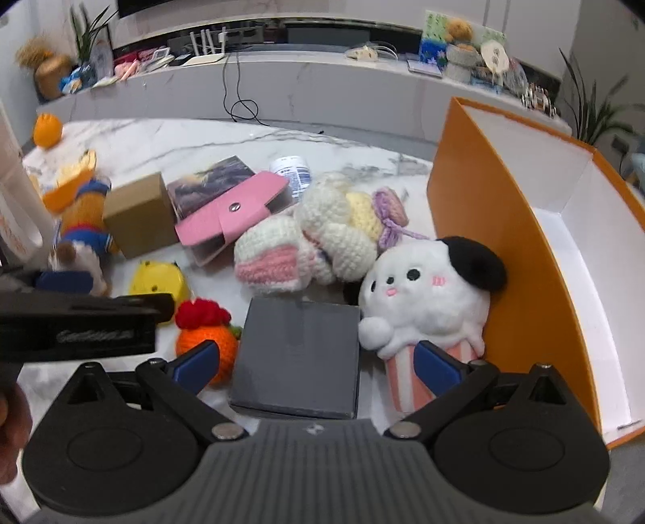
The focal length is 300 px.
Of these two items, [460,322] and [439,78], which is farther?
[439,78]

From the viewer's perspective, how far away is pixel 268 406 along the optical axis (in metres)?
0.15

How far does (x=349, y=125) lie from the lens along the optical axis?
1.23m

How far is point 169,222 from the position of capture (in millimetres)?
241

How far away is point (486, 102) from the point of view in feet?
3.19

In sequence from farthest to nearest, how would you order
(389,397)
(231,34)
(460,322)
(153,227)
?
(231,34)
(153,227)
(389,397)
(460,322)

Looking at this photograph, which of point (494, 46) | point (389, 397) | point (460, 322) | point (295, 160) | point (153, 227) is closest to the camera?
point (460, 322)

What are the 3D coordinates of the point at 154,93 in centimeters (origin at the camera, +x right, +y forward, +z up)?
(-85.0, 120.8, 92.4)

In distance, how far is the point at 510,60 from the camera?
923 mm

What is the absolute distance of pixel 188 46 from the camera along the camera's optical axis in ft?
3.96

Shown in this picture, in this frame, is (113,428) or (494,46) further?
(494,46)

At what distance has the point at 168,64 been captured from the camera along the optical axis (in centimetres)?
120.3

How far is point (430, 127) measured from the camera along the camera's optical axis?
1.14 m

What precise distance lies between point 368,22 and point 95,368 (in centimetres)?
154.6

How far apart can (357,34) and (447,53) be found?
0.43 metres

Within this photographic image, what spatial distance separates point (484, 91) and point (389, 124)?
46.4 cm

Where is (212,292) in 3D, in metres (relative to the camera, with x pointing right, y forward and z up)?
(-0.086, 0.239, -0.017)

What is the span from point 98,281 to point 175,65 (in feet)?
5.00

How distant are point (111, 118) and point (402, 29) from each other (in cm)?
167.1

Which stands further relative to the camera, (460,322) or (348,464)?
(460,322)

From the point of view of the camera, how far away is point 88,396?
0.220 ft

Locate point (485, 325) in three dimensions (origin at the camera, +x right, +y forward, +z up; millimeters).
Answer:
(100, 158, -32)

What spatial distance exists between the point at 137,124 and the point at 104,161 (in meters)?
0.15
